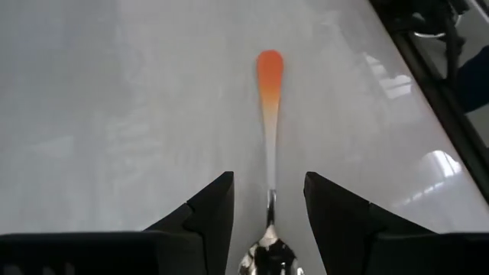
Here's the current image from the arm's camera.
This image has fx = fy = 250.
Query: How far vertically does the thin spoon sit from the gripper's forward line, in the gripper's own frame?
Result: Nudge it 42mm down.
